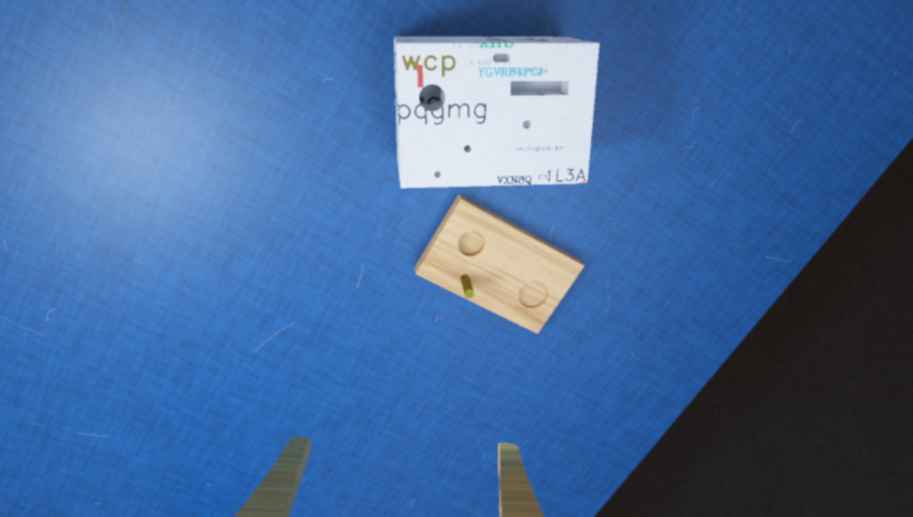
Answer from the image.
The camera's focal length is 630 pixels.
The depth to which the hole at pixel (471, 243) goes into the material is 7 millimeters.
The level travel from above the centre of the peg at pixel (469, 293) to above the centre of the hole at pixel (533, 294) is 53 millimeters.
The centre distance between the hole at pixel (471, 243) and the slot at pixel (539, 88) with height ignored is 117 millimeters.
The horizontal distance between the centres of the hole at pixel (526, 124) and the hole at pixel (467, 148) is 36 millimeters.
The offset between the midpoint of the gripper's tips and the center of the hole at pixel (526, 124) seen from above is 91 millimeters.
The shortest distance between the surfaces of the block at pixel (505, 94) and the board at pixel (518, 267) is 26 millimeters.
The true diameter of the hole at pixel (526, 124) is 5 millimeters.
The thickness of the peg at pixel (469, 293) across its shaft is 7 millimeters.
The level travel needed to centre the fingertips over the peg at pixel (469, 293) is 90 millimeters.
